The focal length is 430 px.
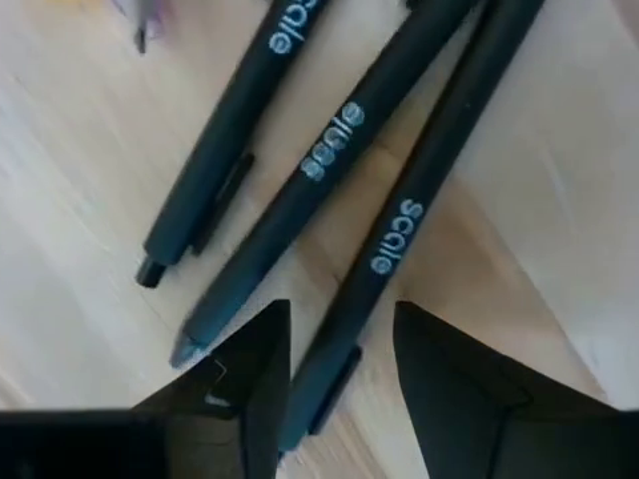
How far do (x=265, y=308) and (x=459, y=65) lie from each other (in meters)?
0.066

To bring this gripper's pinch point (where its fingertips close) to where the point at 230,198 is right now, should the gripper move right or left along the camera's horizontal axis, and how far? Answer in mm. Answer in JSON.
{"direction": "left", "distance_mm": 26}

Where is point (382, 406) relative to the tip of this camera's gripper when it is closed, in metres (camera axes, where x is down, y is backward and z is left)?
(0.023, -0.002, -0.010)

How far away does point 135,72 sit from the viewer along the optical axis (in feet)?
0.312

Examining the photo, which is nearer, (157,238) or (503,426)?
(503,426)

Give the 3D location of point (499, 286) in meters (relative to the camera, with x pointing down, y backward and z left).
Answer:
(0.011, -0.103, -0.042)

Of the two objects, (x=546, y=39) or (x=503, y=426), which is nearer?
(x=503, y=426)

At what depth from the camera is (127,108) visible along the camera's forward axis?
0.097 metres

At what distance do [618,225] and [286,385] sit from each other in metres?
0.080

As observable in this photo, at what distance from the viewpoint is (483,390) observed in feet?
0.209

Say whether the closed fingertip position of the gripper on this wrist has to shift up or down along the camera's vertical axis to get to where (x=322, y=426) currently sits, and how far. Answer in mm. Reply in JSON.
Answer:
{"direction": "down", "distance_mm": 26}

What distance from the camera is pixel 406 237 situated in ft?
0.305

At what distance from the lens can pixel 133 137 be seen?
0.326 feet

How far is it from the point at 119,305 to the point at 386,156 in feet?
0.255

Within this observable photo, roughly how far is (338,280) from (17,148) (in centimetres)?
8.5

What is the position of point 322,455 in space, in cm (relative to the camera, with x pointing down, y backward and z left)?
(5.9, -11.6, -0.1)

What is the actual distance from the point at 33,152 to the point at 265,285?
6.5 cm

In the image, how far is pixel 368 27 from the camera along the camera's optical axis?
90 mm

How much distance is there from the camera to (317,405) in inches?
4.11

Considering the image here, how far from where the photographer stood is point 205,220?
3.89 inches

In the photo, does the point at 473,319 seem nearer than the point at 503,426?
No

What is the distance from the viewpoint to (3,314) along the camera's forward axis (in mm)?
113

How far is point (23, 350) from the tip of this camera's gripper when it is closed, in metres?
0.089

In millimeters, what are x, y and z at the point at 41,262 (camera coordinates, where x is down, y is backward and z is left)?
(6, -110, 73)

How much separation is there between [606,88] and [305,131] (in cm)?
6.2
